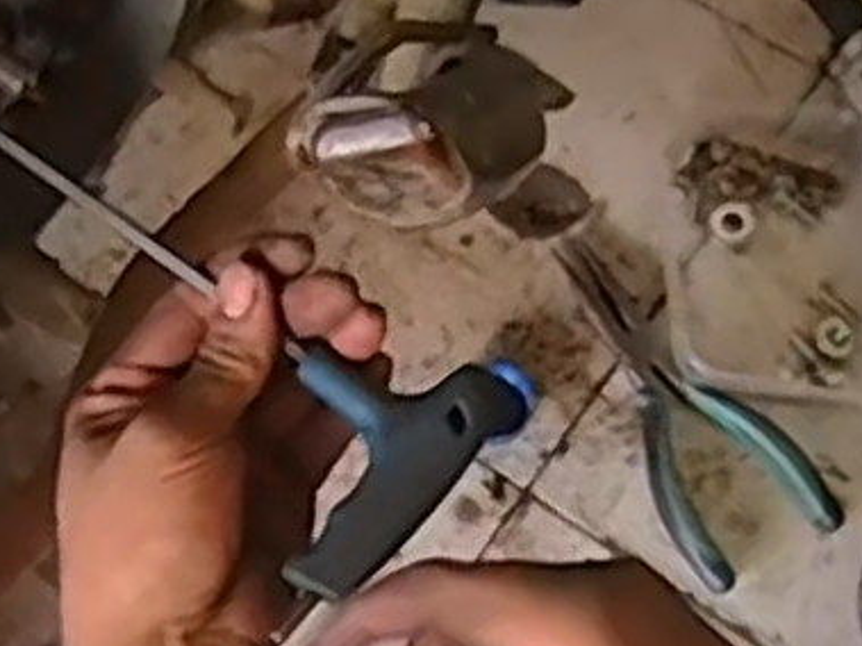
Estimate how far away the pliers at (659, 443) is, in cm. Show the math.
Edges: (556, 242), (839, 530)
Actual span across the view ≈ 20.0 cm
Span in pixels = sqrt((839 - 556)^2 + (530 - 242)^2) = 404 px
Focal length ≈ 1460 px
Distance from the camera = focal length * actual span / span in pixels = 1460 * 20.0 / 404 = 72.3 cm
